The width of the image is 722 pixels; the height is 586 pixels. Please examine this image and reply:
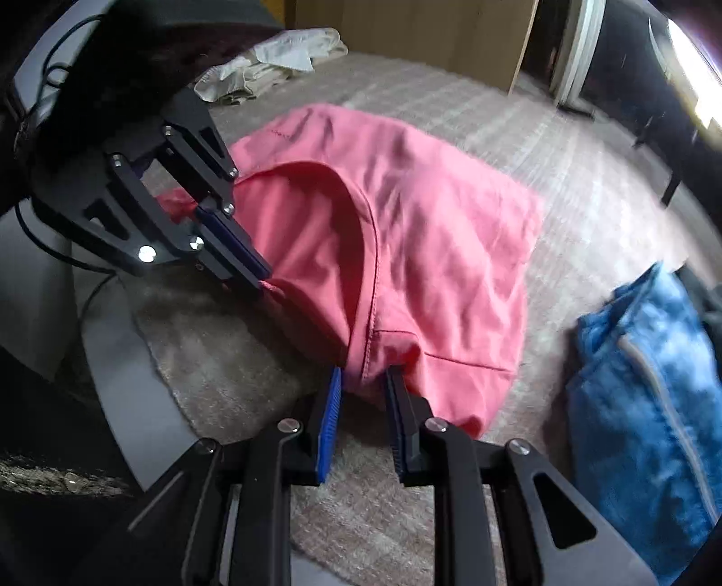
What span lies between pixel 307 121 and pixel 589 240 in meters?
0.300

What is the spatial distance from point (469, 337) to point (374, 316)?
0.167 feet

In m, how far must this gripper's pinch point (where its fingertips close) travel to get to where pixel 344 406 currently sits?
0.026

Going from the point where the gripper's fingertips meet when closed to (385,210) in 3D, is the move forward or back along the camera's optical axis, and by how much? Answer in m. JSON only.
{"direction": "forward", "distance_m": 0.035}

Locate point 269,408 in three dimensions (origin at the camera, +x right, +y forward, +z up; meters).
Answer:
(-0.051, 0.141, -0.061)

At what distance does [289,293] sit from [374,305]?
0.150 ft

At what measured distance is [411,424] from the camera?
0.265 feet

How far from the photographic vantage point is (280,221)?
17.1cm

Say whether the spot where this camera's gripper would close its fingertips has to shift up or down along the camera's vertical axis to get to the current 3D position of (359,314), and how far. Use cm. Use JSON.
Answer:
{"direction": "up", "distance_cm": 2.9}

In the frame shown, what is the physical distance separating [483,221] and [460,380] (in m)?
0.115

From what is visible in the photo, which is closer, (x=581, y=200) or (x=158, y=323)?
(x=158, y=323)

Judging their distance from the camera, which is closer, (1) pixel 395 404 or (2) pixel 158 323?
(1) pixel 395 404

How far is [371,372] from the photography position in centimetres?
12.1

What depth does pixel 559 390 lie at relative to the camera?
146mm

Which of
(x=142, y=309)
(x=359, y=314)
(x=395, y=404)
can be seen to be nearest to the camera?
(x=395, y=404)

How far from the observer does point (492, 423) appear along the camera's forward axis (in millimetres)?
142

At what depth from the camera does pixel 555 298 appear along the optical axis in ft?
0.574

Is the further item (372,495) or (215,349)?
(215,349)

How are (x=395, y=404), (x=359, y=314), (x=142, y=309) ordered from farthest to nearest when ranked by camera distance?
(x=142, y=309) → (x=359, y=314) → (x=395, y=404)

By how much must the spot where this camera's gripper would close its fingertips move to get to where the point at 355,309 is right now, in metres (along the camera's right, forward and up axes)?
(-0.004, 0.002, 0.032)

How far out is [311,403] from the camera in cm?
9.2

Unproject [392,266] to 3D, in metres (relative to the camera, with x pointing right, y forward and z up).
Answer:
(0.017, 0.148, 0.018)

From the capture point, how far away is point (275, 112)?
0.309 metres

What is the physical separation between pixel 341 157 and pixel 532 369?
209mm

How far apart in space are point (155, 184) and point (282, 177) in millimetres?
201

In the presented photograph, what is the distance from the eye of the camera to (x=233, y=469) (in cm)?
6.1

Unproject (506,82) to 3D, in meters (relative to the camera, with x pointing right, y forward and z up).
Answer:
(0.250, 0.314, 0.373)
